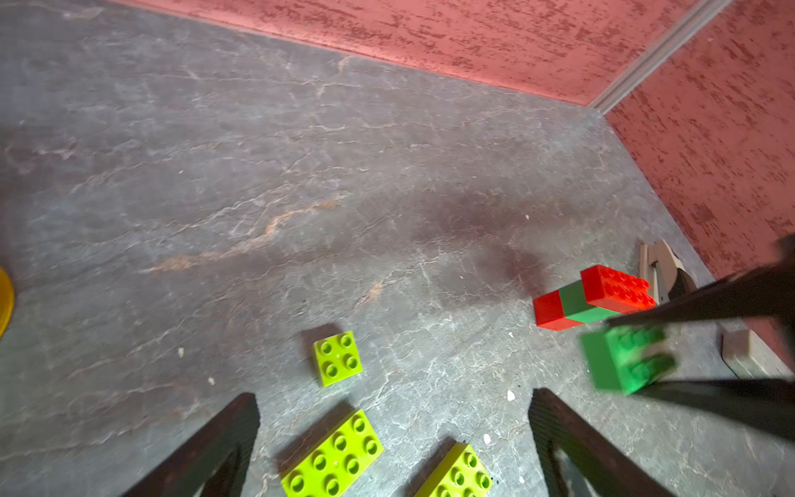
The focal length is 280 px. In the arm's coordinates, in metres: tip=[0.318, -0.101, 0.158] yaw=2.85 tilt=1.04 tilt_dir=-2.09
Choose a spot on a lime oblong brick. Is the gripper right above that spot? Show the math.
Lime oblong brick: pixel (333, 456)
Going straight down, the gripper lands at: (325, 414)
Gap right in the picture: about 0.006 m
Gap up in the picture: about -0.023 m
Picture right, in the arm's axes = (cos(yaw), sin(yaw)) = (cos(2.85), sin(2.85)) = (-0.958, 0.287)
Picture up, in the arm's axes = (-sin(yaw), cos(yaw)) = (-0.287, -0.958)
Move = gap right * picture right + gap up * picture up = 0.006 * (-0.958, 0.287) + (-0.023) * (-0.287, -0.958) = (0.001, 0.024) m
Target = tip + move = (0.318, -0.101) + (0.001, 0.024) = (0.319, -0.077) m
Distance to move = sqrt(0.001^2 + 0.024^2) = 0.024 m
Lined up (within 0.02 m)? 0.024 >= 0.02, so no
